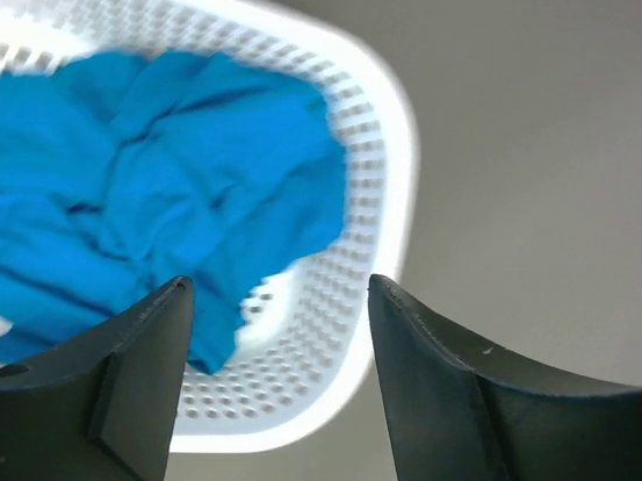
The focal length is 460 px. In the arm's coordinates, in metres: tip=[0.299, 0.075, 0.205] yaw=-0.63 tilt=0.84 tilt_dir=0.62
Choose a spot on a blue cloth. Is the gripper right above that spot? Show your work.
Blue cloth: pixel (59, 193)
Where the gripper would land: (208, 242)
Error right in the picture ≈ -0.085 m
Error up in the picture ≈ 0.031 m
Picture right, in the arm's axes = (cos(yaw), sin(yaw)) = (cos(-0.63), sin(-0.63)) = (0.808, -0.589)
Picture up, in the arm's axes = (-sin(yaw), cos(yaw)) = (0.589, 0.808)
Move = error right × picture right + error up × picture up = -0.085 × (0.808, -0.589) + 0.031 × (0.589, 0.808) = (-0.050, 0.075) m
Goal = tip + move = (0.299, 0.075) + (-0.050, 0.075) = (0.249, 0.150) m
Distance to move = √((-0.050)² + 0.075²) = 0.090 m
Lined up (within 0.02 m)? 0.090 ≥ 0.02, so no
